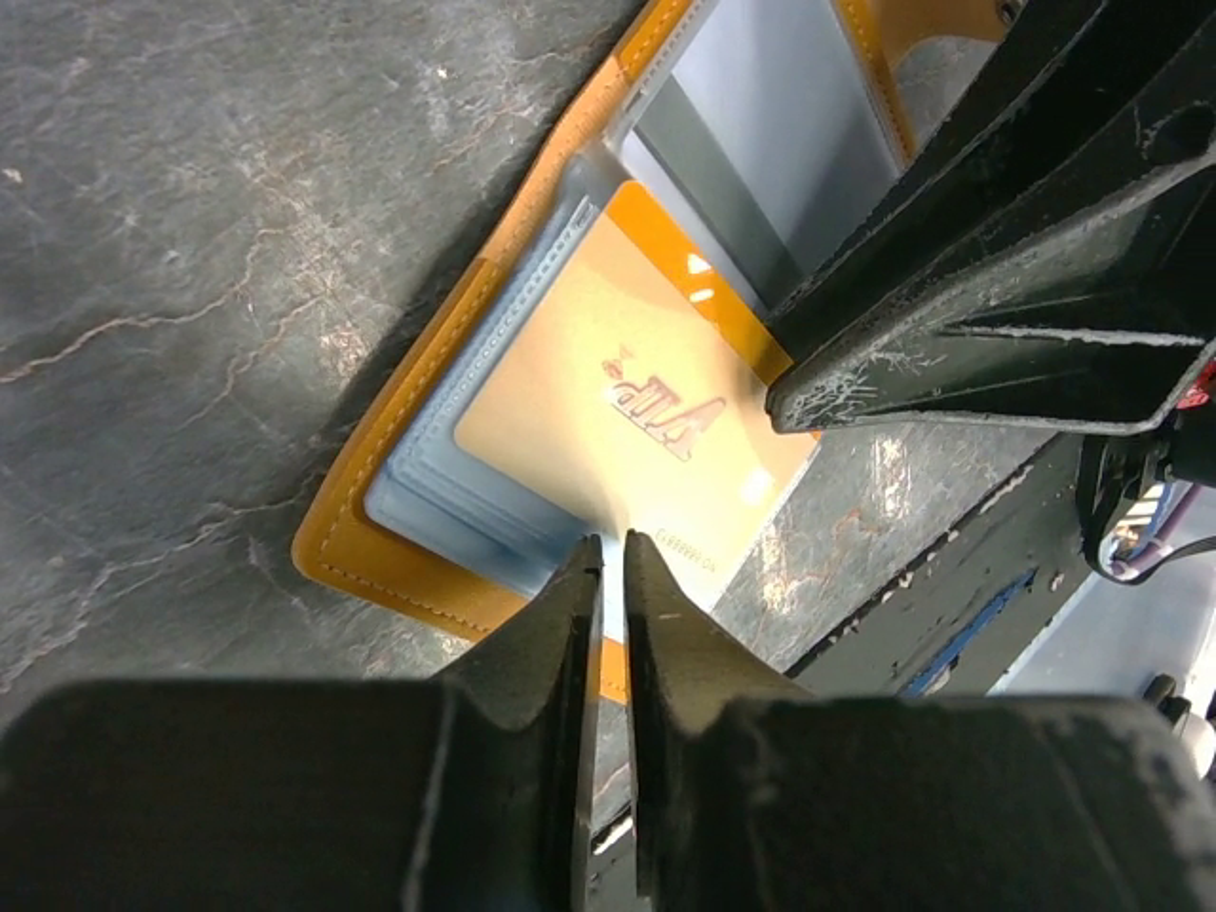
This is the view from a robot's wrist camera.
Question: Teleop here, how wide is the pale gold card at column 618, row 407 so I can set the jaws?
Answer: 5.2 cm

